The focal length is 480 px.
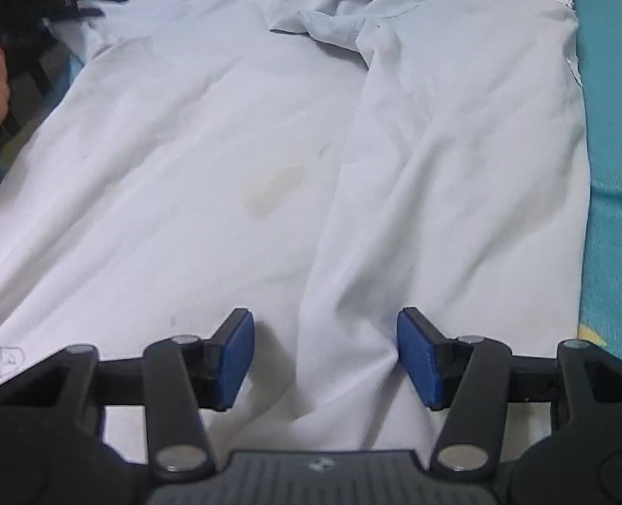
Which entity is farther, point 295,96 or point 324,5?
point 324,5

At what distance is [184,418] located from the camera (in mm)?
69

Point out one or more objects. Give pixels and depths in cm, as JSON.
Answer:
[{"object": "long white garment", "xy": [251, 128], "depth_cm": 25.0}]

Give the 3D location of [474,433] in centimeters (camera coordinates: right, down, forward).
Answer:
(2.4, 2.7, 6.5)

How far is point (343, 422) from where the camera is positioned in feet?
0.441

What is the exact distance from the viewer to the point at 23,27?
0.307 metres

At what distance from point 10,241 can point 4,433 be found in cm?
22.7

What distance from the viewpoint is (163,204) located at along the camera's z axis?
0.232 metres

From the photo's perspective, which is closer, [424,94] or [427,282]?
[427,282]

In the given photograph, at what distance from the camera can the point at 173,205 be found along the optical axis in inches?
9.01

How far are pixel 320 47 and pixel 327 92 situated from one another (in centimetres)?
5.4

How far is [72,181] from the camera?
0.256m

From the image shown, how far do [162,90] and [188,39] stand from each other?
0.244ft

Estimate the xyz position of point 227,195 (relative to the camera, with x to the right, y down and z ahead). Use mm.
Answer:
(-39, -27, 222)

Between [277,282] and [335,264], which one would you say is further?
[277,282]

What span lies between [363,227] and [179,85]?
0.639 feet

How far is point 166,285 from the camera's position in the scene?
0.198m

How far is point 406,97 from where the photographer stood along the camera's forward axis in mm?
206
